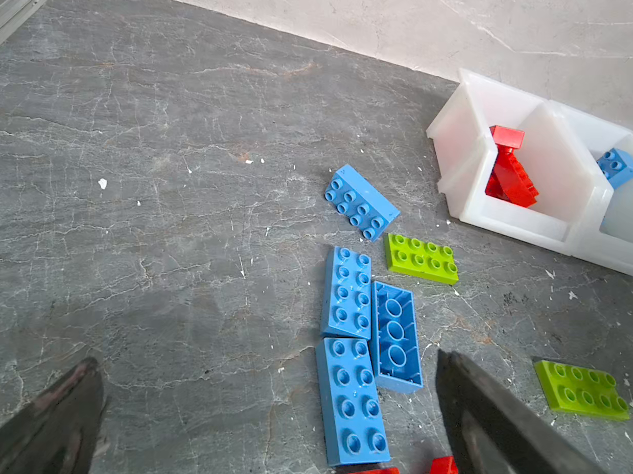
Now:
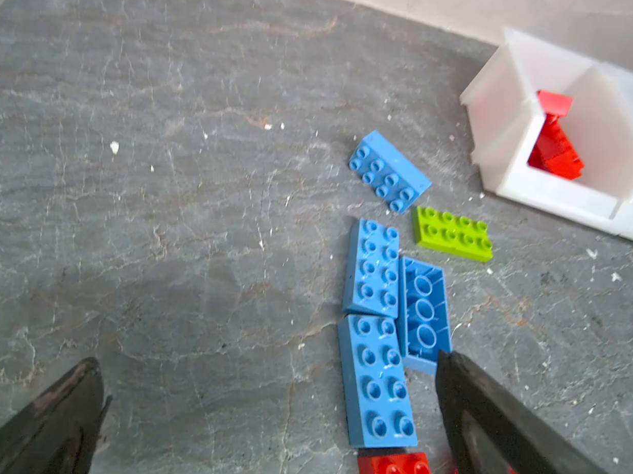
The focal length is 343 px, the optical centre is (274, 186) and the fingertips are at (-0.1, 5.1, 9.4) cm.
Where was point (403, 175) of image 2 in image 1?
[374, 205]
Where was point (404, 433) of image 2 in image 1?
[377, 449]
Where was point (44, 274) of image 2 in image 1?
[33, 307]
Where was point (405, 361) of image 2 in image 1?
[378, 380]
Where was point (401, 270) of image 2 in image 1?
[373, 294]
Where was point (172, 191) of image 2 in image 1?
[157, 224]
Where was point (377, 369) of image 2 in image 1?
[351, 388]
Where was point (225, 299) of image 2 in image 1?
[208, 327]
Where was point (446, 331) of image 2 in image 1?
[416, 350]
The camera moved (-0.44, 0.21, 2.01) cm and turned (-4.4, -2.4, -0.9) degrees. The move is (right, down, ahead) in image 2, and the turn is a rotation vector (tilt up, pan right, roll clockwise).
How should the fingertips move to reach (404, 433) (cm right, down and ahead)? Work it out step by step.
Match in image 1: (377, 449)
Lens distortion: small
With the camera's turn undone = (377, 449) rotated by (4.4, 2.4, 0.9) degrees = (383, 414)
Shift in x = 383 - 404 = -21 px
Pixels from centre = 383 - 274 = 109 px
Depth = (focal length * move right - pixels from centre * move ahead) / shift = (343 * (-0.44) - 109 * 2.01) / (-21) = (-150.92 - 219.09) / (-21) = -370.01 / (-21) = 17.6 cm
Right of the camera: about 6.7 cm
Down from the camera: about 11.9 cm
Offset = (right, down, depth) - fingertips = (6.7, 11.9, 17.6) - (-0.1, 5.1, 9.4) = (6.8, 6.8, 8.2) cm
Is that point where the fingertips would close? no
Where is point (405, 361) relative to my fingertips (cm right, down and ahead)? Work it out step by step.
Match in image 1: (378, 380)
Lens distortion: small
With the camera's turn undone = (378, 380) rotated by (4.4, 2.4, 0.9) degrees = (387, 351)
Shift in x = 387 - 405 = -18 px
Pixels from centre = 387 - 274 = 113 px
Depth = (focal length * move right - pixels from centre * move ahead) / shift = (343 * (-0.44) - 113 * 2.01) / (-18) = (-150.92 - 227.13) / (-18) = -378.05 / (-18) = 21.0 cm
Right of the camera: about 8.0 cm
Down from the camera: about 10.0 cm
Offset = (right, down, depth) - fingertips = (8.0, 10.0, 21.0) - (-0.1, 5.1, 9.4) = (8.1, 4.9, 11.6) cm
Is that point where the fingertips would close? no
